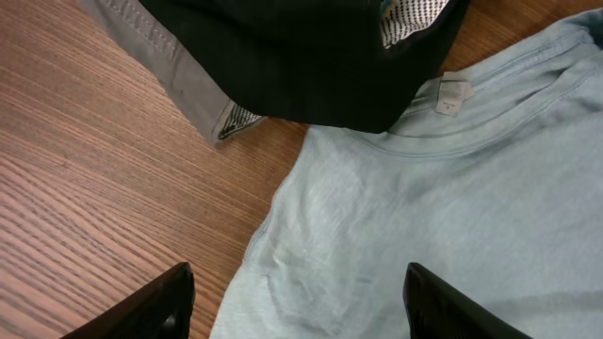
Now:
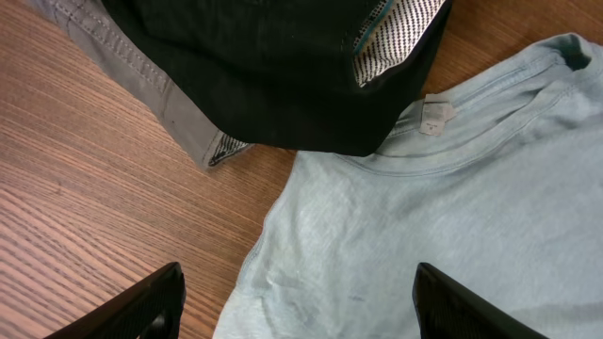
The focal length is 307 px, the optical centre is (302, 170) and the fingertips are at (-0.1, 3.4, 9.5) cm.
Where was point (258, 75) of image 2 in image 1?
[273, 40]
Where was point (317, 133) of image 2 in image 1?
[333, 105]
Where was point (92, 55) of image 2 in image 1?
[98, 19]
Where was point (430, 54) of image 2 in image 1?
[455, 23]
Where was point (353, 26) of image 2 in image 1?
out of view
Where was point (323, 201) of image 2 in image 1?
[333, 181]
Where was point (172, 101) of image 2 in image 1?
[181, 69]
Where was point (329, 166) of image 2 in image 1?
[340, 144]
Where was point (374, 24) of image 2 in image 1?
out of view
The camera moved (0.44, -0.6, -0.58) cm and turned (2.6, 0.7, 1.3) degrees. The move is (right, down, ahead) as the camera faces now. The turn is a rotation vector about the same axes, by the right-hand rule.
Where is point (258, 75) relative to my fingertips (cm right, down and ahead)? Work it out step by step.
Same point in image 1: (273, 40)
Lens distortion: small
Without the rotation = (273, 40) rotated by (-2.6, -0.7, -1.3) degrees = (267, 57)
Disparity in y = 57 - 75 = -18 px
Pixels from centre = 57 - 170 = -113 px
Depth = (focal length * move down - pixels from centre * move ahead) / disparity = (307 * (-0.6) - (-113) * (-0.58)) / (-18) = (-184.2 - 65.54) / (-18) = -249.74 / (-18) = 13.9 cm
Right of the camera = (x - centre x) * depth / focal length = (258 - 302) * 13.9 / 307 = -2.0 cm
Down from the camera = (y - centre y) * depth / focal length = (75 - 170) * 13.9 / 307 = -4.3 cm
Offset = (right, down, depth) - fingertips = (-2.0, -4.3, 13.9) - (-0.1, 3.4, 9.5) = (-1.9, -7.7, 4.4) cm
If I closed now, would that point be between the fingertips? no
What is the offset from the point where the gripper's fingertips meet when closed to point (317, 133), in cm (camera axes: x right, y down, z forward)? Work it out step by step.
Same point in image 1: (333, 105)
Lens distortion: small
Without the rotation = (333, 105) rotated by (-2.6, -0.7, -1.3) degrees = (328, 119)
Disparity in y = 119 - 133 = -14 px
Pixels from centre = 119 - 170 = -51 px
Depth = (focal length * move down - pixels from centre * move ahead) / disparity = (307 * (-0.6) - (-51) * (-0.58)) / (-14) = (-184.2 - 29.58) / (-14) = -213.78 / (-14) = 15.3 cm
Right of the camera = (x - centre x) * depth / focal length = (317 - 302) * 15.3 / 307 = 0.7 cm
Down from the camera = (y - centre y) * depth / focal length = (133 - 170) * 15.3 / 307 = -1.8 cm
Offset = (right, down, depth) - fingertips = (0.7, -1.8, 15.3) - (-0.1, 3.4, 9.5) = (0.8, -5.2, 5.8) cm
If I closed now, would that point be between the fingertips? no
